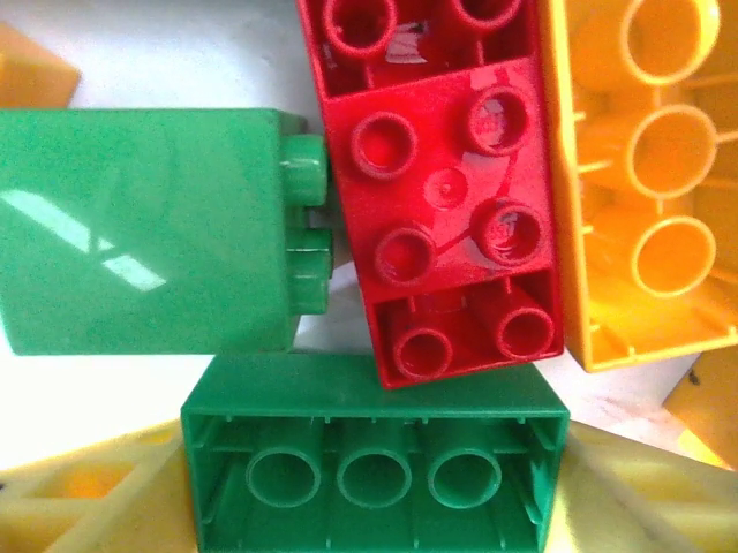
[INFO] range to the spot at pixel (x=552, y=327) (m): 0.070
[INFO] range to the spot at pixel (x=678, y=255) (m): 0.070
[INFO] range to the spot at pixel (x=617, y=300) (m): 0.074
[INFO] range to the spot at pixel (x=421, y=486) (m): 0.088
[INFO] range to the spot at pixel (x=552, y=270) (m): 0.071
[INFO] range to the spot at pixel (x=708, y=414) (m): 0.091
